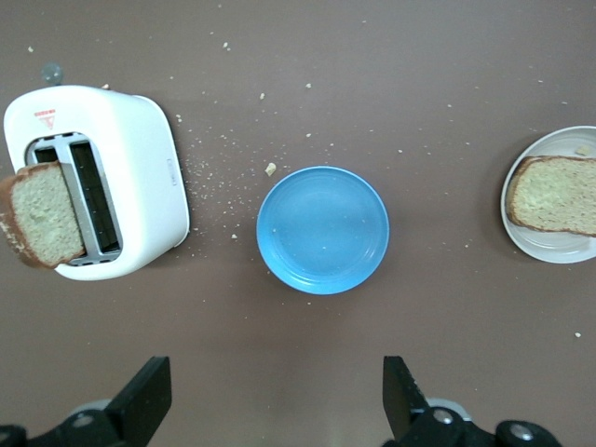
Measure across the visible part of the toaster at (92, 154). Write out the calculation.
True size ≈ 21.4 cm
Opposite edges: (76, 86), (123, 275)
Size in pixels = √((123 − 76)² + (275 − 86)²) = 195 px
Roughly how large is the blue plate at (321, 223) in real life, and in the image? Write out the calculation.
True size ≈ 19.7 cm
Opposite edges: (257, 230), (388, 230)
Size in pixels = 388 − 257 = 131 px
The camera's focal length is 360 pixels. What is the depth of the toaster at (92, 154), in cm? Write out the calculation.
Depth = focal length × true size ÷ size in pixels = 360 × 21.4 ÷ 195 = 39.5 cm
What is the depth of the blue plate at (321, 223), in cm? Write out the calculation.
Depth = focal length × true size ÷ size in pixels = 360 × 19.7 ÷ 131 = 54.1 cm
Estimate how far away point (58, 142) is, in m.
0.39
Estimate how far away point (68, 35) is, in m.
0.52
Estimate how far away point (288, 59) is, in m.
0.51
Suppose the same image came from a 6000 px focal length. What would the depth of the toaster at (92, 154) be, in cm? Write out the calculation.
Depth = focal length × true size ÷ size in pixels = 6000 × 21.4 ÷ 195 = 658.5 cm
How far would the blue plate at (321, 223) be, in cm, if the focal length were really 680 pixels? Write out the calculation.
Depth = focal length × true size ÷ size in pixels = 680 × 19.7 ÷ 131 = 102.3 cm
